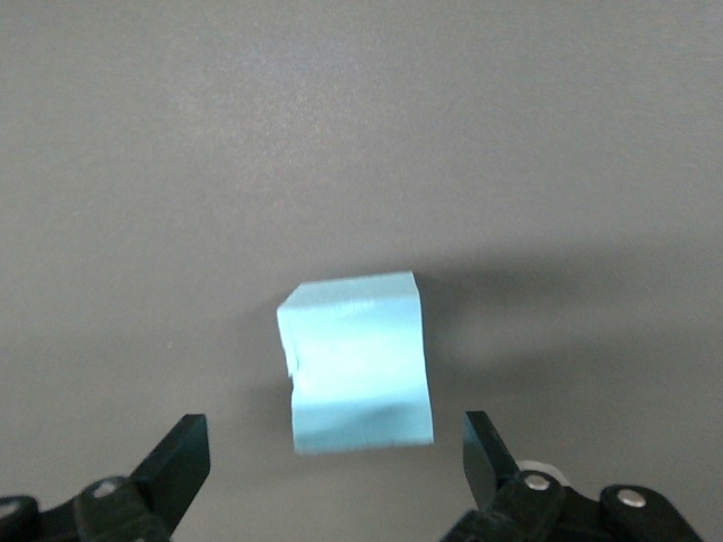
> What's the depth to the blue block located at column 353, row 343 in centimeters? Tell me briefly.
Maybe 16.2 cm.
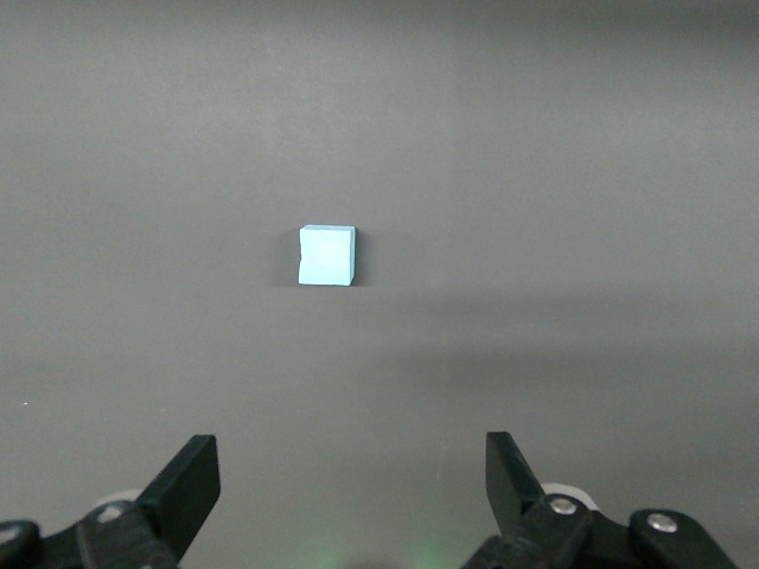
> What's the depth to the blue block located at column 327, row 245 in centimeters? Tell me briefly.
Maybe 51.2 cm.
